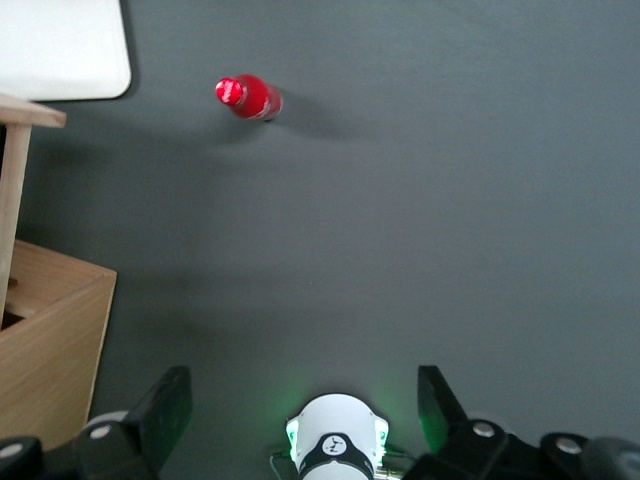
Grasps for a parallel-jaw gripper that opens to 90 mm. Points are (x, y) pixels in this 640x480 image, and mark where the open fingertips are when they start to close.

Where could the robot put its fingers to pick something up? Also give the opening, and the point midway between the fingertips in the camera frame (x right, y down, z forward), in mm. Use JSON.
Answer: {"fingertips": [[239, 69], [243, 119]], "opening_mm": 49, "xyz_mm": [-85, -150, 396]}

